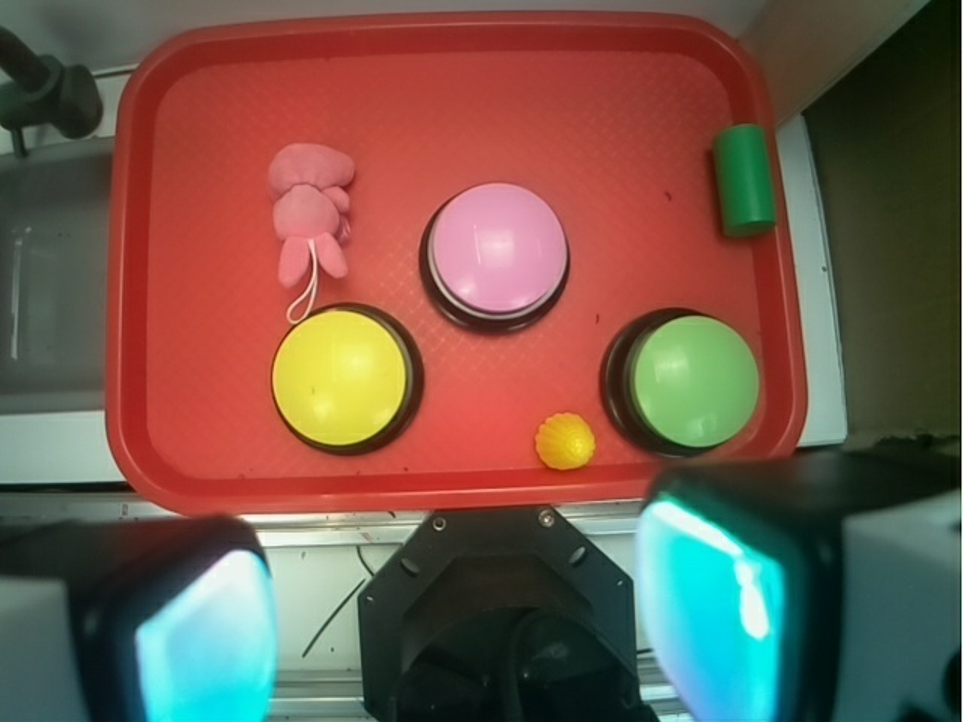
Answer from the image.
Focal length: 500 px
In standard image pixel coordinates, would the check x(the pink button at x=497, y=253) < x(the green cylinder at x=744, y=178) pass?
yes
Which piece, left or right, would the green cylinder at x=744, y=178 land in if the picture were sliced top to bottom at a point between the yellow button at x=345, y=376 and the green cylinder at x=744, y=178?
right
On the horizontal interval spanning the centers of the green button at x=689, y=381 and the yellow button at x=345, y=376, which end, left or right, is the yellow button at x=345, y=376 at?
left
